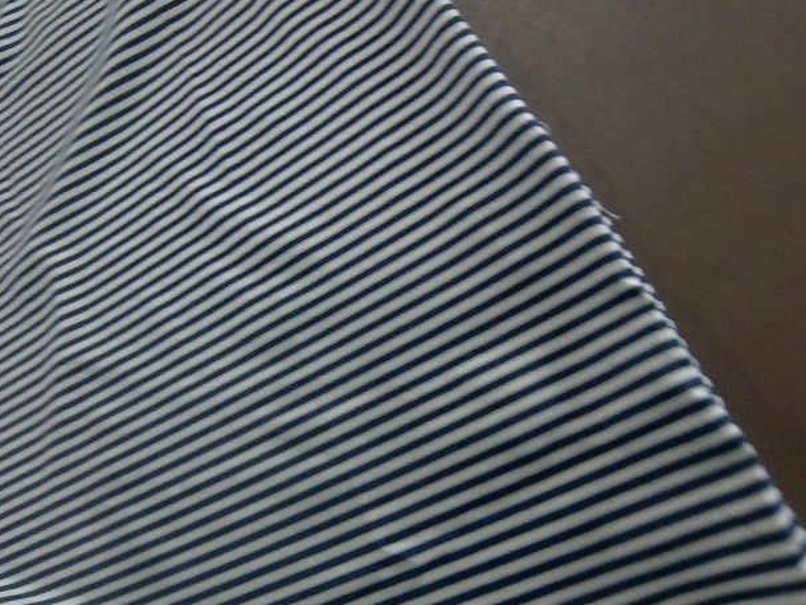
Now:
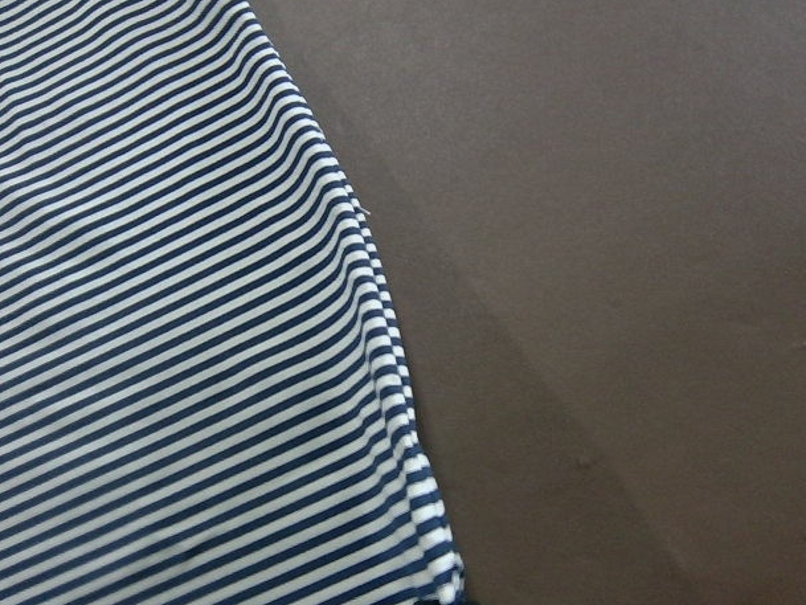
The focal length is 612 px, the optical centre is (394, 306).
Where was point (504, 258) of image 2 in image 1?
[763, 254]
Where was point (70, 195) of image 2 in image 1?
[271, 210]
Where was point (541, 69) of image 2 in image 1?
[796, 23]
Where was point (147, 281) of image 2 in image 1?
[356, 294]
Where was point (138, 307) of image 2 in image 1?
[349, 321]
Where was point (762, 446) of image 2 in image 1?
out of view
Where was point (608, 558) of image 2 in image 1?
out of view
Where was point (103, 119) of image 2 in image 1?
[297, 129]
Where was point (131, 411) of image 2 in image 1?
[353, 427]
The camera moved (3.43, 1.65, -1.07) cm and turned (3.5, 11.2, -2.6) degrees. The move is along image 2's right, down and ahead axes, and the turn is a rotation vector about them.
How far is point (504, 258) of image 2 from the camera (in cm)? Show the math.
Match in image 1: (763, 254)
Lens distortion: small
With the camera's turn undone = (763, 254) rotated by (-3.5, -11.2, 2.6) degrees = (616, 307)
Parallax in x = 616 - 504 = 112 px
Pixels from centre = 616 - 394 = 222 px
Depth = (focal length × move right - pixels from centre × move ahead) / parallax = (612 × 3.43 - 222 × (-1.07)) / 112 = (2099.16 - (-237.54)) / 112 = 2336.7 / 112 = 20.9 cm
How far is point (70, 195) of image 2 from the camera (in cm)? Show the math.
Match in image 1: (271, 210)
Lens distortion: small
With the camera's turn undone = (271, 210) rotated by (-3.5, -11.2, 2.6) degrees = (145, 235)
Parallax in x = 145 - 70 = 75 px
Pixels from centre = 145 - 394 = -249 px
Depth = (focal length × move right - pixels from centre × move ahead) / parallax = (612 × 3.43 - (-249) × (-1.07)) / 75 = (2099.16 - 266.43) / 75 = 1832.73 / 75 = 24.4 cm
